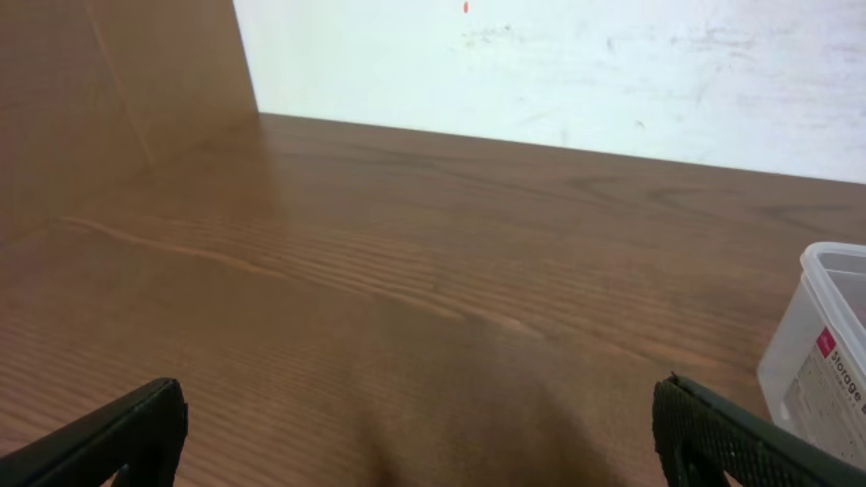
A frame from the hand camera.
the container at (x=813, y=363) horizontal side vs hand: right
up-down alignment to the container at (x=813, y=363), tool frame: 8.1 cm down
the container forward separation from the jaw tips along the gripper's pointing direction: 10.3 cm
